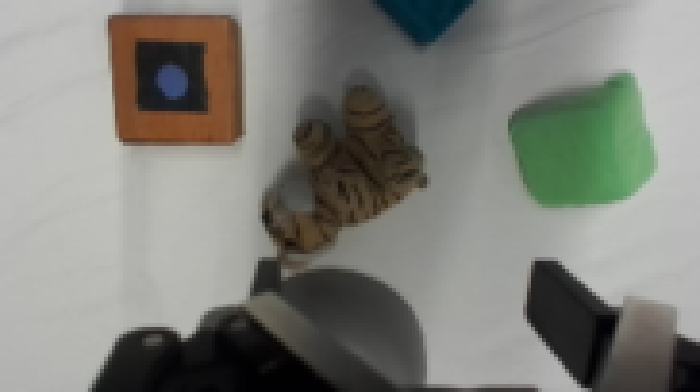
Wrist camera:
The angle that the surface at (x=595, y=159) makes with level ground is 26°.
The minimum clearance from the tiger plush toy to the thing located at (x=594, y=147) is 0.071 m.
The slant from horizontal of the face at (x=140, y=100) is 3°.
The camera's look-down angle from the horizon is 77°.
